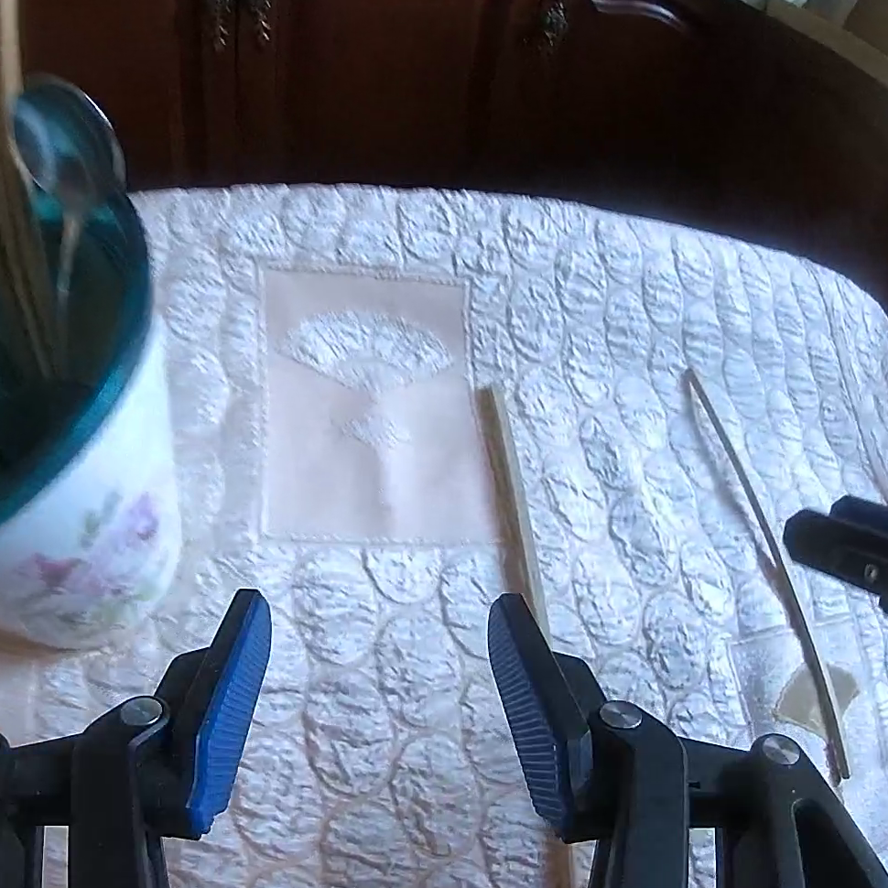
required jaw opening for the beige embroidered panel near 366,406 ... 96 mm
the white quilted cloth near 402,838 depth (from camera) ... 160 mm
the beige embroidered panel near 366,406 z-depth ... 246 mm
